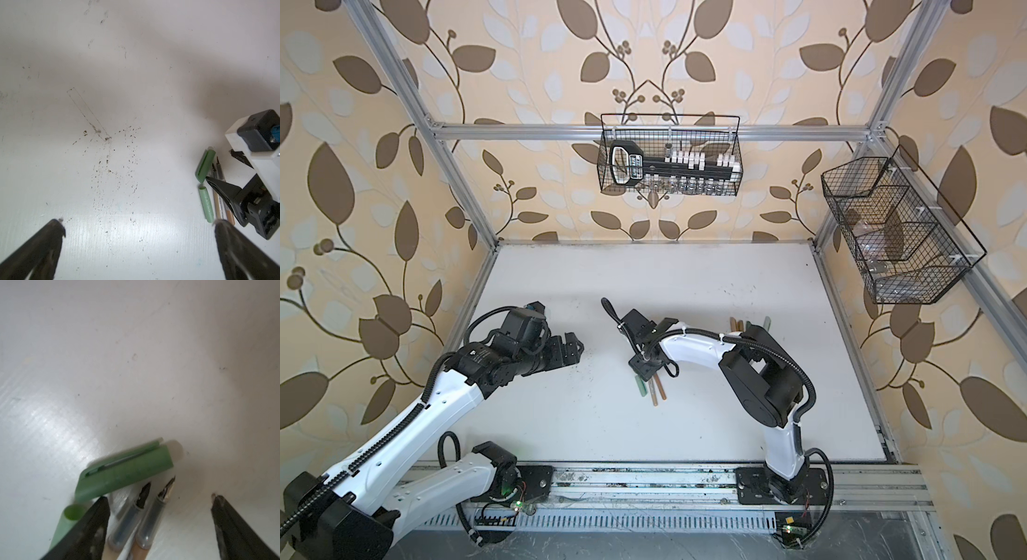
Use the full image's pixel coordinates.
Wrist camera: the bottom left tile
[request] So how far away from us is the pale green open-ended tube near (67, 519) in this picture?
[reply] Estimated at 0.089 m.
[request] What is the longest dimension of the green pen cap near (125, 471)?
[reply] Roughly 0.058 m at its longest.
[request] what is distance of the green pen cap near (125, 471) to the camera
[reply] Maybe 0.090 m.
